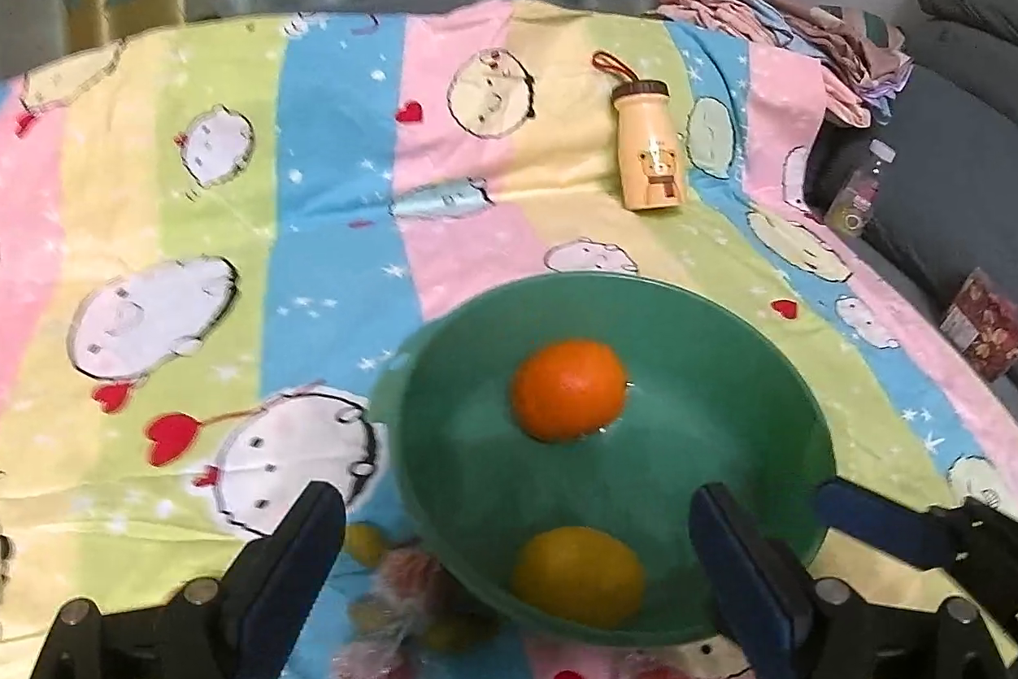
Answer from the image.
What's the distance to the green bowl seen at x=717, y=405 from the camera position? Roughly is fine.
Around 29 cm.
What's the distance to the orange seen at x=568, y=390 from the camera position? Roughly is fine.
Around 26 cm.
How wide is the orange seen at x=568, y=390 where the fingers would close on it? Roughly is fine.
Close to 6 cm.
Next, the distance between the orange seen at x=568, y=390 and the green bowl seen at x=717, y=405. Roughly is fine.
Around 10 cm, point to point.
